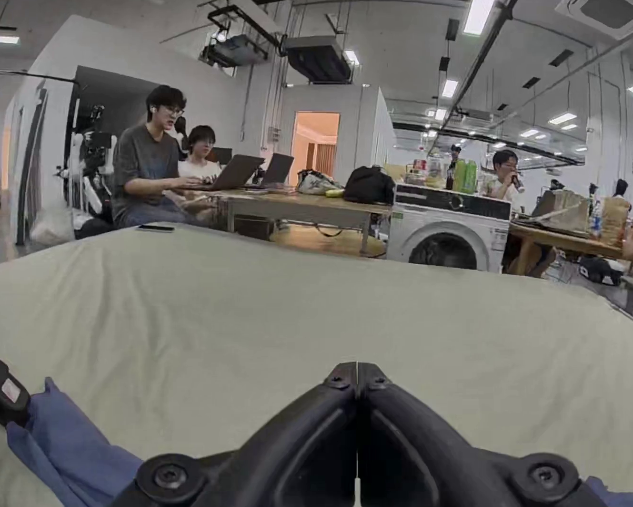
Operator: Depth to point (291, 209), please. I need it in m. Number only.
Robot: 1.256
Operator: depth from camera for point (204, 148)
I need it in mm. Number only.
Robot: 1867
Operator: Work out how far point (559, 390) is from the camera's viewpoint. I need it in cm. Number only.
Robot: 26.5
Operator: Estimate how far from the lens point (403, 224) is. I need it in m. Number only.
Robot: 1.215
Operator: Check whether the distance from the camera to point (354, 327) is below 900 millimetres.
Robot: Yes.
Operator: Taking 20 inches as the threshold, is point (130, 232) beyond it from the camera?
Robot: Yes.
